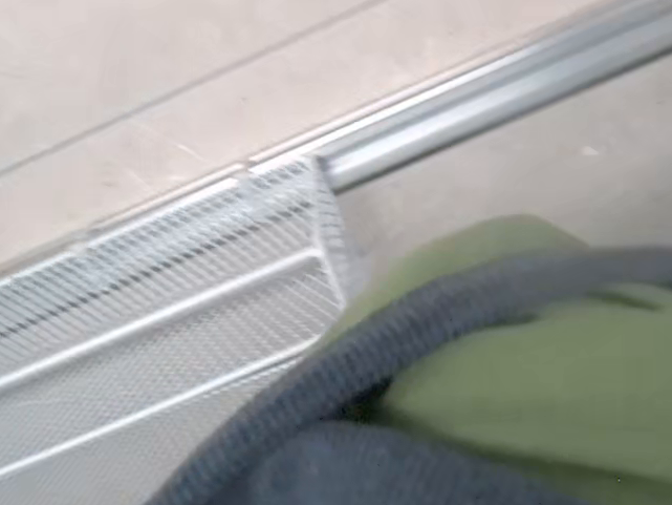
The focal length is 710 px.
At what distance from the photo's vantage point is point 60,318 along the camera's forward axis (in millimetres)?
462

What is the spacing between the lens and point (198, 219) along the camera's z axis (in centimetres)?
42.9

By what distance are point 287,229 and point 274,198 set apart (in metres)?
0.020

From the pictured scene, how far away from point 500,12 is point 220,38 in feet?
0.516

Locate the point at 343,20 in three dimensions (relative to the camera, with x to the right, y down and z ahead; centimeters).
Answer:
(0.5, -12.0, 39.8)

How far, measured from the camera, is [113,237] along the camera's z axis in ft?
1.428

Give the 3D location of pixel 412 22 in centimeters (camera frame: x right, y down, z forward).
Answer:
(4.4, -12.0, 39.9)

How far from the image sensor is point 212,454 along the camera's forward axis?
8.3cm

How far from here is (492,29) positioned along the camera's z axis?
401 millimetres

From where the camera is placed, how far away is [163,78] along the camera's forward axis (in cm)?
41.1

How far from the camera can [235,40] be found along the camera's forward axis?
1.324 ft

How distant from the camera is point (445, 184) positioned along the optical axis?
447 millimetres

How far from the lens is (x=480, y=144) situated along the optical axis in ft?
1.433

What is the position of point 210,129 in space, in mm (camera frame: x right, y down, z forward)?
(-73, -67, 424)
